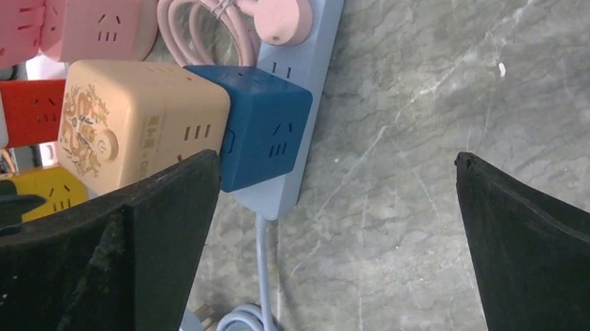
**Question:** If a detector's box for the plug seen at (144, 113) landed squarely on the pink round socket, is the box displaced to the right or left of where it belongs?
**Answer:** right

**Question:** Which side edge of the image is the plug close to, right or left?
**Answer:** left

